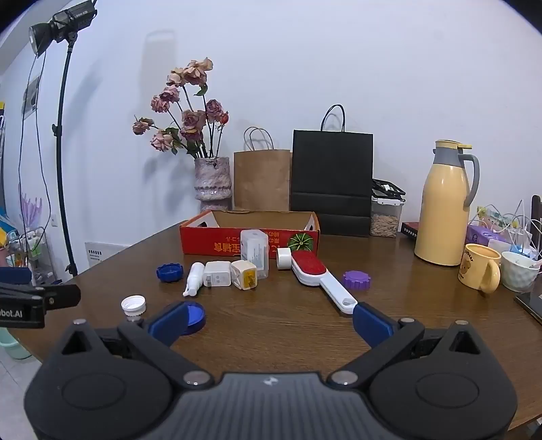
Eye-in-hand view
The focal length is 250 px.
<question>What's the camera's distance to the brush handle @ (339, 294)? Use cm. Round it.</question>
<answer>37 cm</answer>
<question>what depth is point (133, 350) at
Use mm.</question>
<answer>67 mm</answer>
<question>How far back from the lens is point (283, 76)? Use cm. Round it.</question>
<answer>76 cm</answer>
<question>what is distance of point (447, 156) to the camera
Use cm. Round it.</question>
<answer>48 cm</answer>
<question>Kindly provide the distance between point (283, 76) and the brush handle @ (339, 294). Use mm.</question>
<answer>788 mm</answer>
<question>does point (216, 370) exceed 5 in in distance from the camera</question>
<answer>yep</answer>
